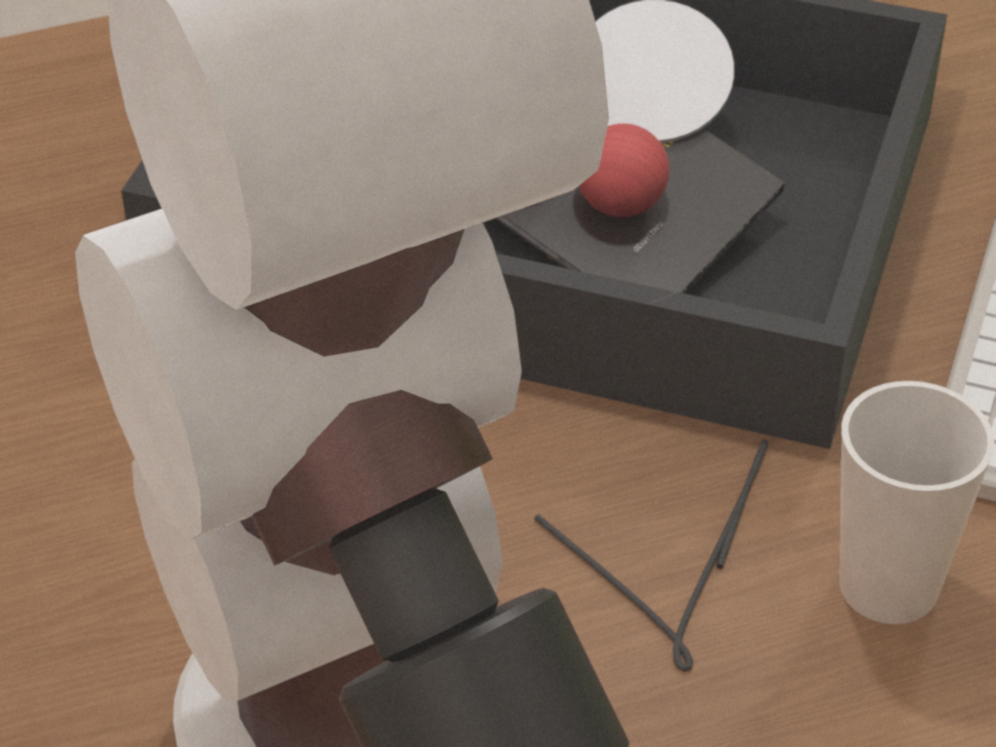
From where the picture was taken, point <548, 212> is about 125.2 cm away.
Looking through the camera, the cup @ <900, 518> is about 101.6 cm away.
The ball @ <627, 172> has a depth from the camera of 121.0 cm.
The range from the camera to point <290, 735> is 96.2 cm.
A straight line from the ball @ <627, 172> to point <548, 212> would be 6.3 cm long.
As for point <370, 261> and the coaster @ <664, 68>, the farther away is the coaster @ <664, 68>.
